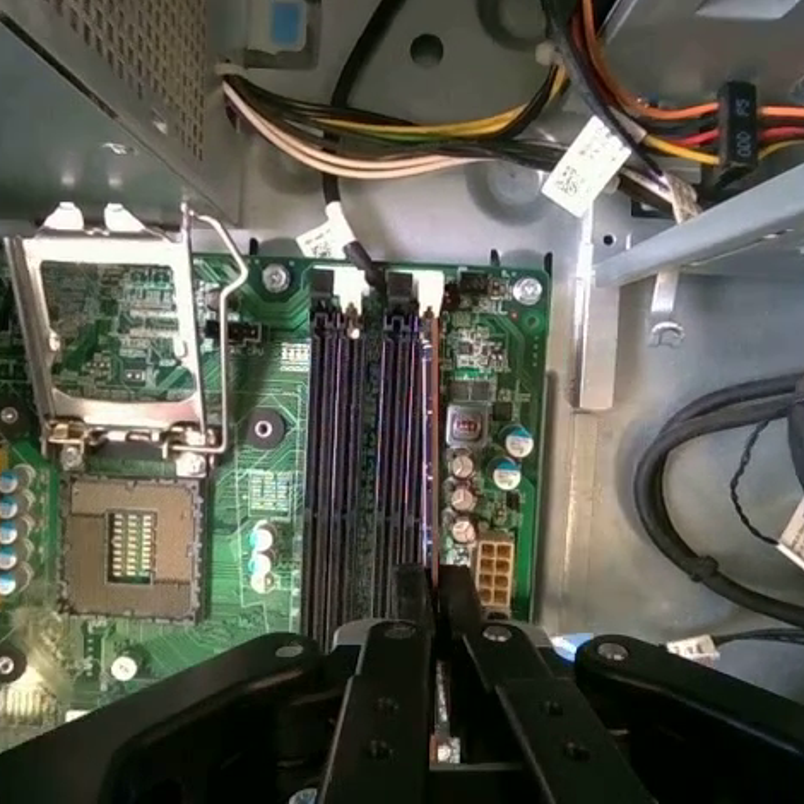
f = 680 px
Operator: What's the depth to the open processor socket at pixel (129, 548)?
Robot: 19.8 centimetres
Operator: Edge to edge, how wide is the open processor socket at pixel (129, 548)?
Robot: 4.0 centimetres
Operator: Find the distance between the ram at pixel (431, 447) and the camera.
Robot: 18.1 centimetres
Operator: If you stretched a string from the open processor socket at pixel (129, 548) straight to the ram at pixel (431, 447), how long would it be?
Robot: 9.5 centimetres
